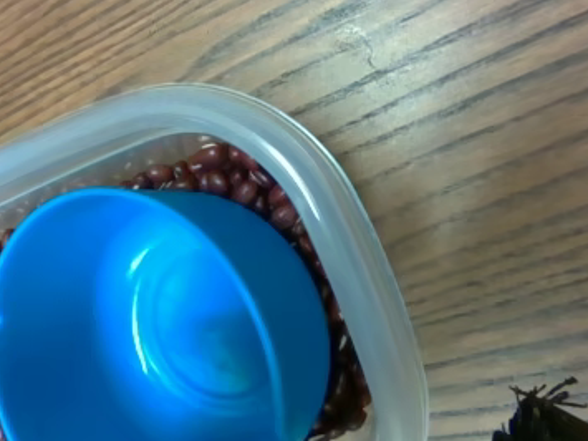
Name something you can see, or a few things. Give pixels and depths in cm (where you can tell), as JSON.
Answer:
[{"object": "clear plastic tub", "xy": [375, 304]}, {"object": "small blue scoop", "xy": [156, 345], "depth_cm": 16.3}]

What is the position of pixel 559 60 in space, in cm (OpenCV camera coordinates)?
(7.4, -4.5, 15.6)

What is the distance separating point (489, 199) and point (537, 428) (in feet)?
0.290

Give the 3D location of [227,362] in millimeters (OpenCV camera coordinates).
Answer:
(-20, 42, 158)

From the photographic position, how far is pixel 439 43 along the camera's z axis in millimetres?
162

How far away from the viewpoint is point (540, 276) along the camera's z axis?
167mm

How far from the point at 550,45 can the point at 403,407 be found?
0.110 m

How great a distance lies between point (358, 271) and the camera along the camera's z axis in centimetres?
10.4

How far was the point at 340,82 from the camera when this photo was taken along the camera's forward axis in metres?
0.171

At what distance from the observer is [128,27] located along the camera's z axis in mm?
185

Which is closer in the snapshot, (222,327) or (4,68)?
(222,327)

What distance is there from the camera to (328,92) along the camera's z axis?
17.3 cm

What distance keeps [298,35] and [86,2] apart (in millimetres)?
80

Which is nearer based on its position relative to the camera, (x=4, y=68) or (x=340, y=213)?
(x=340, y=213)

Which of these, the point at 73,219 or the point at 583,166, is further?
the point at 583,166

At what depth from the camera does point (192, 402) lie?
0.527 ft

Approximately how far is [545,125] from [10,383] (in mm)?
165

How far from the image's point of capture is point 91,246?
0.150 metres
